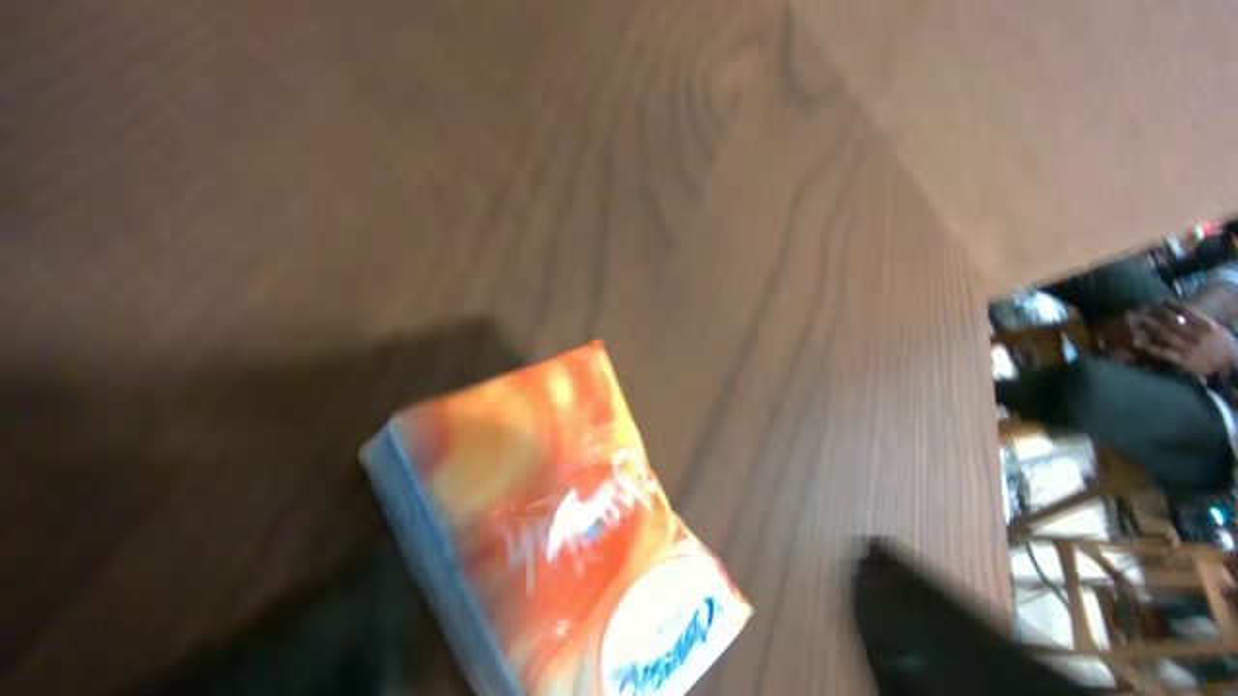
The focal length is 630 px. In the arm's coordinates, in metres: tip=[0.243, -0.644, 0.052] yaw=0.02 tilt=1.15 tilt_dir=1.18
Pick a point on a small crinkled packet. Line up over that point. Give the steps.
Small crinkled packet: at (587, 602)
Where the gripper would land: (537, 587)
Gap right in the image ≈ 0.010 m
Gap up in the image ≈ -0.002 m
Image right, in the arm's axes = (cos(yaw), sin(yaw)) = (cos(0.02), sin(0.02)) = (1.000, 0.020)
Image up, in the arm's axes = (-sin(yaw), cos(yaw)) = (-0.020, 1.000)
Move = gap right * image right + gap up * image up = 0.010 * (1.000, 0.020) + (-0.002) * (-0.020, 1.000) = (0.010, -0.002) m
Target = tip + move = (0.243, -0.644) + (0.010, -0.002) = (0.253, -0.646) m
Length of the move = sqrt(0.010^2 + (-0.002)^2) = 0.010 m
Lined up before the move (within 0.02 m)? 0.010 < 0.02, so yes
